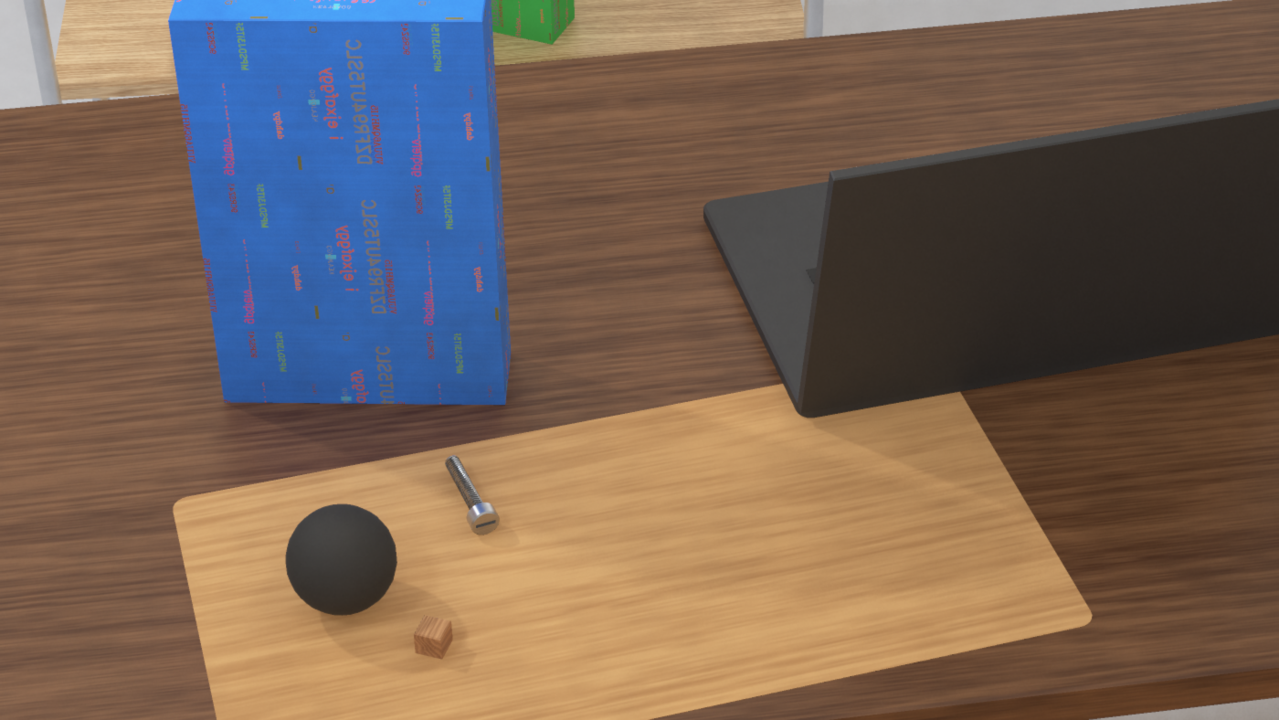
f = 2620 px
Question: How far is the laptop located at (x=1012, y=259) from me, looking through this camera?
Answer: around 5.4 feet

Question: The bolt located at (x=479, y=510) is how far from the camera?
Answer: around 5.3 feet

Question: How far away from the viewer does the ball located at (x=341, y=559) sit?
Answer: around 5.0 feet

